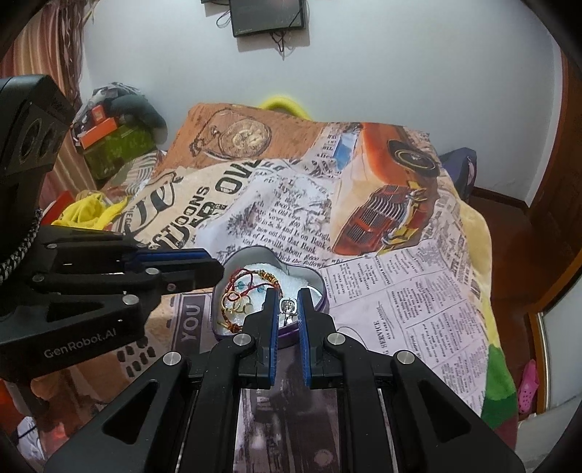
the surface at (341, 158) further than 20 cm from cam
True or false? True.
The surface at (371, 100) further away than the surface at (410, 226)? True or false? True.
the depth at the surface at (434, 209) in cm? Roughly 29.3 cm.
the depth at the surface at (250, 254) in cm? Roughly 21.9 cm.
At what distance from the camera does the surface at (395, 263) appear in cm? Roughly 21.9 cm.
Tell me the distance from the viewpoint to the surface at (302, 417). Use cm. Roughly 12.2 cm.
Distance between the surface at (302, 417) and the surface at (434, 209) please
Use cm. Roughly 33.1 cm.
